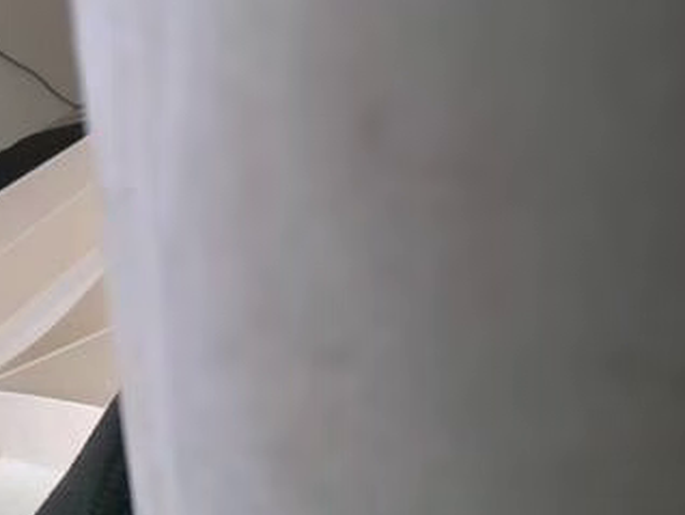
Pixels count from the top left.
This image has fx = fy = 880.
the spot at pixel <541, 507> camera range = 2.1 inches.
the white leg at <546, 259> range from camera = 1.9 inches.
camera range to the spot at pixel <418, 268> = 1.9 inches.
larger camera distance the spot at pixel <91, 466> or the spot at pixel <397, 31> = The spot at pixel <91, 466>.
